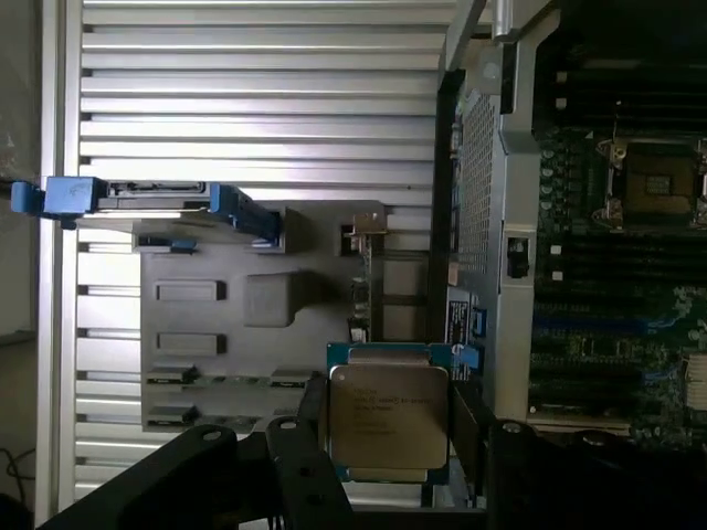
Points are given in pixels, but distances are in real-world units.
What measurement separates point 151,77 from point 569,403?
463 millimetres

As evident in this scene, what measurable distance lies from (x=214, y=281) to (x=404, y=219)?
174mm

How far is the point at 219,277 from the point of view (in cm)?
38.2

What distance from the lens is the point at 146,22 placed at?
0.391 metres

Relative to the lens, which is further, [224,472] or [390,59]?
[390,59]

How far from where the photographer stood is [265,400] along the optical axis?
1.241 feet

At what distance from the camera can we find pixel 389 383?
147 millimetres

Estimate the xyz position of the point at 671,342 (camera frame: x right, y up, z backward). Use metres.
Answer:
(0.263, -0.060, -0.355)

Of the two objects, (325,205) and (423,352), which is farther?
(325,205)

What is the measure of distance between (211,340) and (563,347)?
0.297 meters

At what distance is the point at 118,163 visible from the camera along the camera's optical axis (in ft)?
1.297

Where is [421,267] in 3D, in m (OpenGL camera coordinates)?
(0.059, 0.002, -0.376)

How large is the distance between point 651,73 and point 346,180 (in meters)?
0.264

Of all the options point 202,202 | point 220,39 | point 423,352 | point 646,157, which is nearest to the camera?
point 423,352

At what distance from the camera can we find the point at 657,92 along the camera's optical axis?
1.152 feet

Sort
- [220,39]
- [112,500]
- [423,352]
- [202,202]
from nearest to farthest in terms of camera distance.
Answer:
1. [112,500]
2. [423,352]
3. [202,202]
4. [220,39]

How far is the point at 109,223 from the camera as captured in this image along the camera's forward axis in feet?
0.900

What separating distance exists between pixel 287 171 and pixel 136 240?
0.138 metres

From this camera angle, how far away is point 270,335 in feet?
1.248

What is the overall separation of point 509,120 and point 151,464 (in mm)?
217

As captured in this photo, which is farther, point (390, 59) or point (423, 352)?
point (390, 59)

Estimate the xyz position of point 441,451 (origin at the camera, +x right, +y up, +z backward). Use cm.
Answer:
(3.0, -6.1, -14.5)

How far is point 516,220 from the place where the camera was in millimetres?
209
